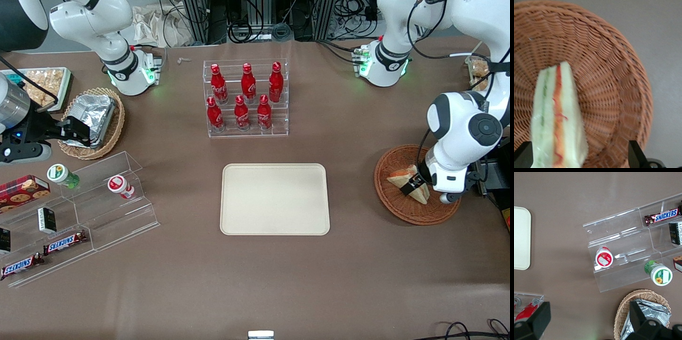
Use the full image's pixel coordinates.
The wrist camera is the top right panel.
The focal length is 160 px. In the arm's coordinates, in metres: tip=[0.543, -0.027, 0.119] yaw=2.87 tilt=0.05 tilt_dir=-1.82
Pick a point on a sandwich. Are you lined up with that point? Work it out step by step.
Sandwich: pixel (556, 129)
Spot straight below the gripper: (594, 115)
Error right in the image ≈ -0.037 m
Error up in the image ≈ 0.007 m (as if seen from straight overhead; perspective puts the point's pixel below the landing spot)
Image right, in the arm's axes = (cos(yaw), sin(yaw)) = (cos(2.87), sin(2.87)) = (-0.963, 0.268)
Image up, in the arm's axes = (-sin(yaw), cos(yaw)) = (-0.268, -0.963)
Move = error right * image right + error up * image up = -0.037 * (-0.963, 0.268) + 0.007 * (-0.268, -0.963) = (0.034, -0.017) m
New position = tip + move = (0.543, -0.027) + (0.034, -0.017) = (0.577, -0.044) m
Length of the move = sqrt(0.034^2 + (-0.017)^2) = 0.038 m
Lined up (within 0.02 m)? 0.038 >= 0.02, so no
